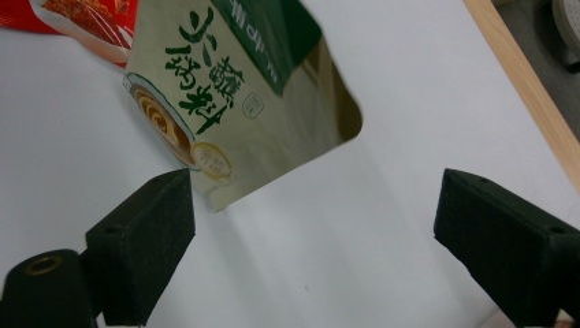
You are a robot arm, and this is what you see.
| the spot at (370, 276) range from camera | 0.237 metres |
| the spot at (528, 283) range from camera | 0.064 metres |
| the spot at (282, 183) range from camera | 0.237 metres |
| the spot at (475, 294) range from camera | 0.259 metres |
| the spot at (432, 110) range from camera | 0.302 metres |
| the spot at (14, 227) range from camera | 0.181 metres |
